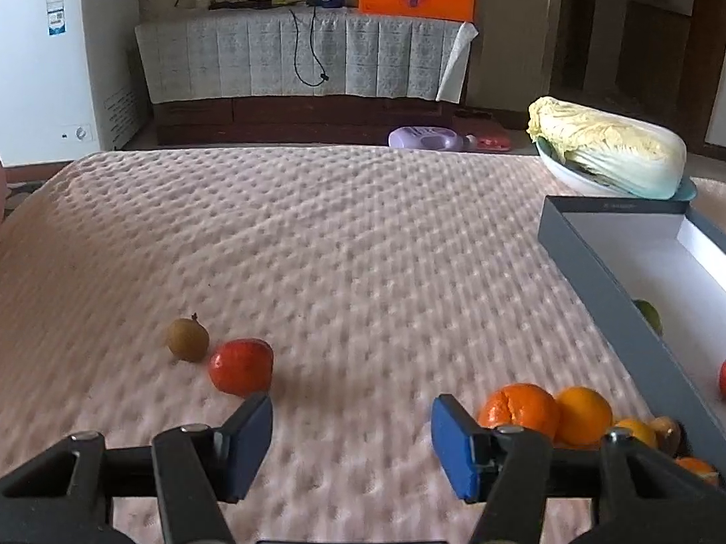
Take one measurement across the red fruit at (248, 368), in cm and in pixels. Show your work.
Physical size ≈ 3.5 cm
Edge pixels: (208, 368), (272, 368)
Size in the image = 272 − 208 = 64 px
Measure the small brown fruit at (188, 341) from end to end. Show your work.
Physical size ≈ 2.8 cm
Edge pixels: (175, 320), (200, 360)
Size in the image = √((200 − 175)² + (360 − 320)²) = 47 px
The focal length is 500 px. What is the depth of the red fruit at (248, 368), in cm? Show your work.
Depth = focal length × physical size / size in the image = 500 × 3.5 / 64 = 27.3 cm
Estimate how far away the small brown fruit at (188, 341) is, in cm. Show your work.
Depth = focal length × physical size / size in the image = 500 × 2.8 / 47 = 29.8 cm
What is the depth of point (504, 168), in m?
0.532
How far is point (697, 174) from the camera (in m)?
1.953
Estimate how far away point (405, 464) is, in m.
0.235
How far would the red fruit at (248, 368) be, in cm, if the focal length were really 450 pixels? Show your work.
Depth = focal length × physical size / size in the image = 450 × 3.5 / 64 = 24.6 cm
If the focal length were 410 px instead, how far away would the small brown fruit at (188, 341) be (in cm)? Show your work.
Depth = focal length × physical size / size in the image = 410 × 2.8 / 47 = 24.4 cm
